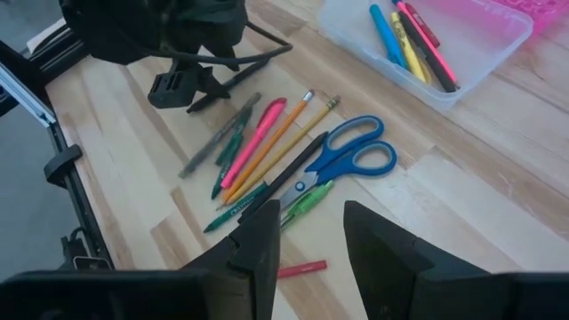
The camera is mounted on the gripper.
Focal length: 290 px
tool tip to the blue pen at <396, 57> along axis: 277 mm.
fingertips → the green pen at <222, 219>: 234 mm.
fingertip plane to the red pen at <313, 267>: 131 mm.
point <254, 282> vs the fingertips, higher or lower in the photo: Lower.
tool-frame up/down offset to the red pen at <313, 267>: 139 mm down.
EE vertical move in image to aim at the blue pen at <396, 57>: Up.
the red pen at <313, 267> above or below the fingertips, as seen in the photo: Below.
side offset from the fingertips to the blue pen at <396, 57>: 125 mm to the right.
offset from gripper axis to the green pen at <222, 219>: 81 mm to the left / 118 mm down.
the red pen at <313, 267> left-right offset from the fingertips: 17 mm to the right.
